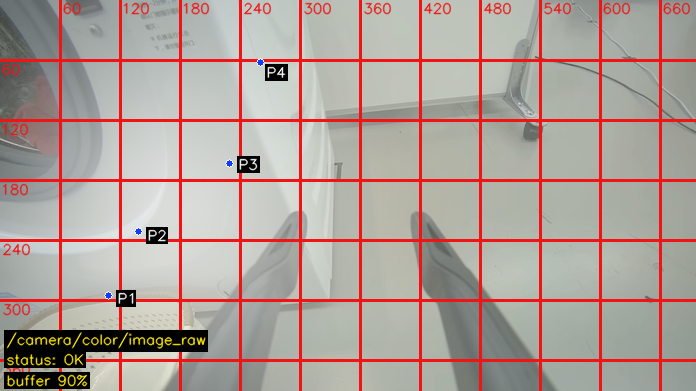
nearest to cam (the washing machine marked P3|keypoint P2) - The washing machine marked P3
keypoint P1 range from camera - 38.2 centimetres
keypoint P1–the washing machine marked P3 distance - 31.7 centimetres
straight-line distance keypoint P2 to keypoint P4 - 24.0 centimetres
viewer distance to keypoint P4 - 25.1 centimetres
